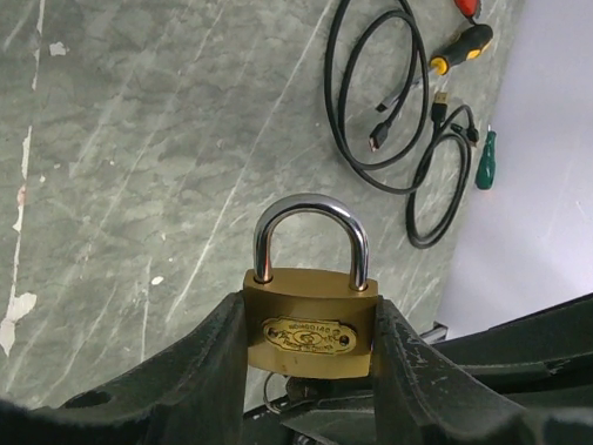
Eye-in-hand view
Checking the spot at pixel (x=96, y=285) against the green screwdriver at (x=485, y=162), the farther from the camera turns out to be the green screwdriver at (x=485, y=162).
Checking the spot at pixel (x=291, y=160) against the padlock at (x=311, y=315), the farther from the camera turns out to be the spot at pixel (x=291, y=160).
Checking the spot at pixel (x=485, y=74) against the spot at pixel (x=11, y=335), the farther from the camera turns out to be the spot at pixel (x=485, y=74).
